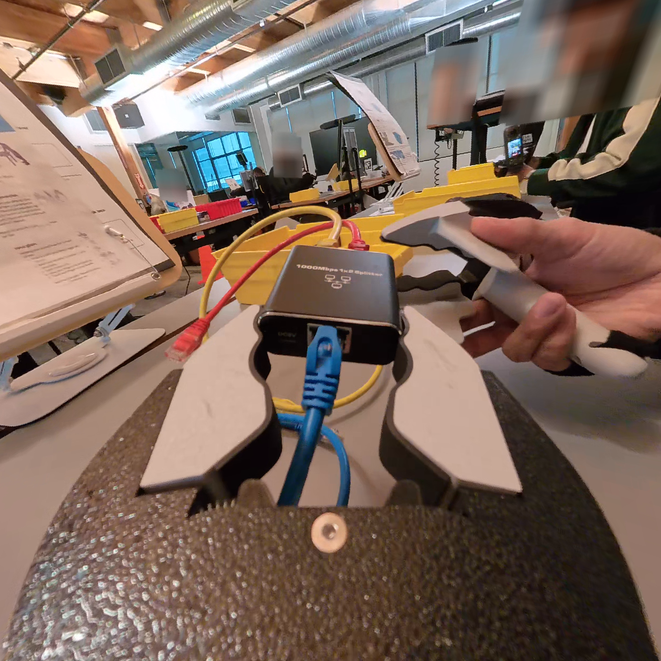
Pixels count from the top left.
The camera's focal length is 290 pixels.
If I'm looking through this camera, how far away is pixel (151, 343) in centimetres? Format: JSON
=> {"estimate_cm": 47.7}
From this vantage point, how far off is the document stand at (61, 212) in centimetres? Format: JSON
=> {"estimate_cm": 37.9}
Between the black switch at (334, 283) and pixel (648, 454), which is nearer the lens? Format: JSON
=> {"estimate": "black switch at (334, 283)"}
